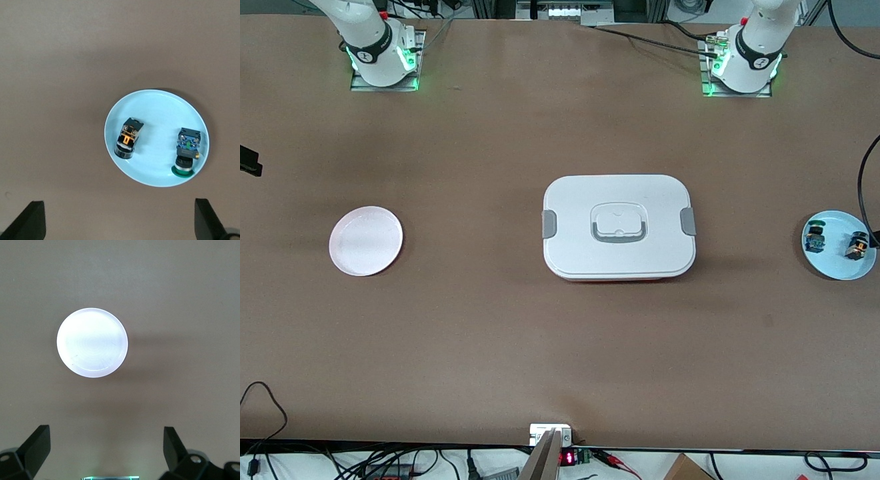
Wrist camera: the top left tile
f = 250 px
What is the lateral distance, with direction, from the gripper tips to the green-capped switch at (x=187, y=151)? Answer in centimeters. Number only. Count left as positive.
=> -9.1
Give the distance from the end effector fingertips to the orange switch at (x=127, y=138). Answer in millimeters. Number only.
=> 267
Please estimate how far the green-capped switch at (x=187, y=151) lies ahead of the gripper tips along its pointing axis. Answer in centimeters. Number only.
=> 24.7
